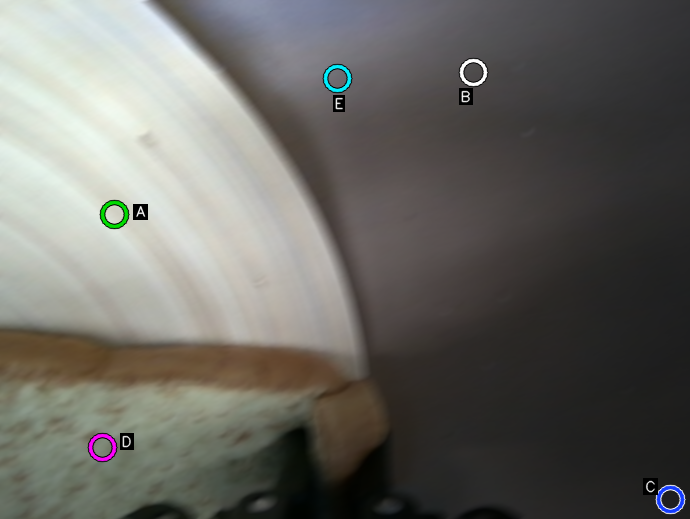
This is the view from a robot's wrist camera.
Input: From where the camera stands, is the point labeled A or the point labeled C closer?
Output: The point labeled A.
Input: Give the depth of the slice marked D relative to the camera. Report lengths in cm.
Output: 14.5 cm.
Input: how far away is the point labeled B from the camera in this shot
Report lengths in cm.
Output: 14.1 cm.
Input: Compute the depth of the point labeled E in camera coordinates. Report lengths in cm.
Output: 14.3 cm.
